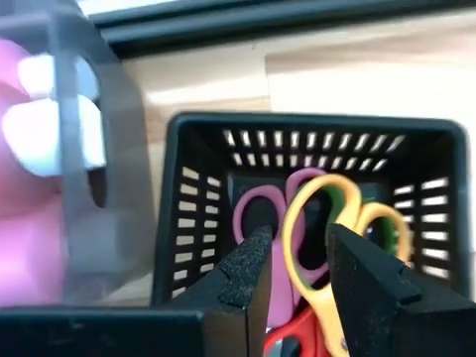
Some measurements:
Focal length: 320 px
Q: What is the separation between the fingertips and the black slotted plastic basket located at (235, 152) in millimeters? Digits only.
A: 56
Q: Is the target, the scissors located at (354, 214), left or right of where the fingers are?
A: right
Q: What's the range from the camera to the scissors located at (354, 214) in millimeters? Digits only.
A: 132
